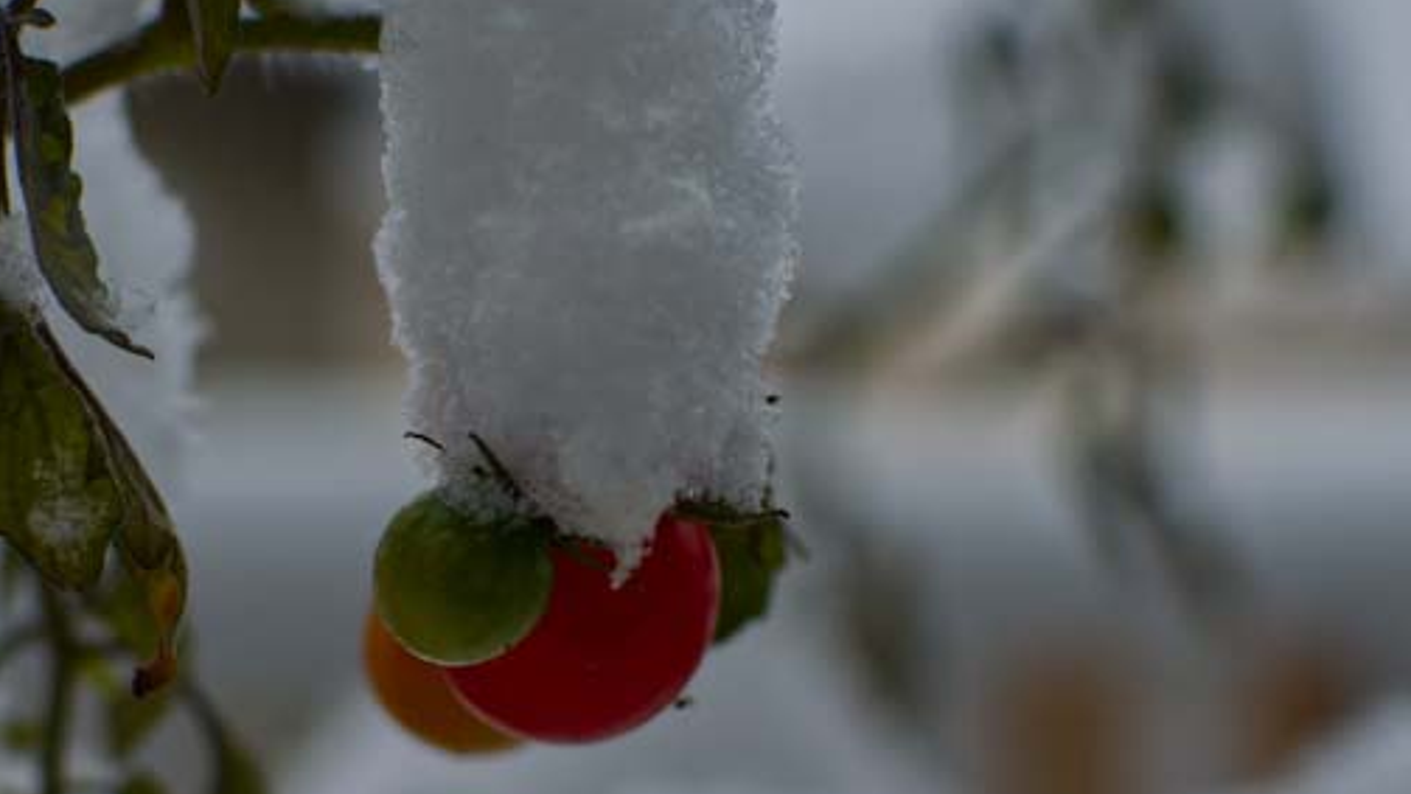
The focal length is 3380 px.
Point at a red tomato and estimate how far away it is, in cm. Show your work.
Position in the image: (604, 643)
Edge pixels: (489, 722), (716, 565)
Span in the image = sqrt((716 - 489)^2 + (722 - 565)^2) = 276 px
Real span ≈ 2.5 cm
Depth = focal length * real span / span in the image = 3380 * 2.5 / 276 = 30.6 cm
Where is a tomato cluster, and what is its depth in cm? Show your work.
Position in the image: (551, 624)
Edge pixels: (366, 646), (764, 596)
Span in the image = sqrt((764 - 366)^2 + (646 - 596)^2) = 401 px
Real span ≈ 3.6 cm
Depth = focal length * real span / span in the image = 3380 * 3.6 / 401 = 30.3 cm
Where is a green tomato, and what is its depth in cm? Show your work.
Position in the image: (461, 582)
Edge pixels: (374, 570), (551, 593)
Span in the image = sqrt((551 - 374)^2 + (593 - 570)^2) = 178 px
Real span ≈ 1.5 cm
Depth = focal length * real span / span in the image = 3380 * 1.5 / 178 = 28.5 cm
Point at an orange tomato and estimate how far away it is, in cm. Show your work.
Position in the image: (424, 700)
Edge pixels: (366, 643), (495, 753)
Span in the image = sqrt((495 - 366)^2 + (753 - 643)^2) = 170 px
Real span ≈ 1.7 cm
Depth = focal length * real span / span in the image = 3380 * 1.7 / 170 = 33.8 cm
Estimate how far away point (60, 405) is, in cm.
29.4
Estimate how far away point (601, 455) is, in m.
0.285
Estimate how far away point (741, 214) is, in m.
0.295
